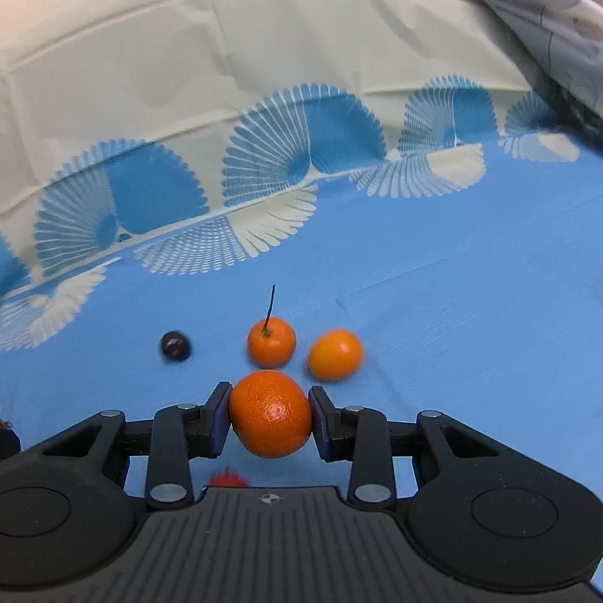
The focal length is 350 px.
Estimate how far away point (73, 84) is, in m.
0.347
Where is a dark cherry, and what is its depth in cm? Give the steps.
Position in the image: (175, 344)
Edge pixels: (176, 330), (176, 360)
Size in pixels = 360 − 330 = 30 px
Actual size ≈ 2.5 cm
Distance from the camera = focal length × actual size / size in pixels = 350 × 2.5 / 30 = 29.2 cm
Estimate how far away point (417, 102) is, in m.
0.457
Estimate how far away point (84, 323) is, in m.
0.361
